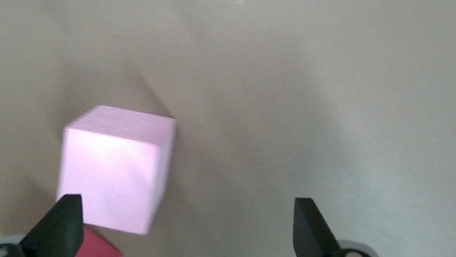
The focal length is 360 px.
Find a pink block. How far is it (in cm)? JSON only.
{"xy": [117, 149], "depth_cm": 22.2}
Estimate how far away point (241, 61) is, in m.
0.266
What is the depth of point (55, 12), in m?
0.269
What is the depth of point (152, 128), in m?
0.248
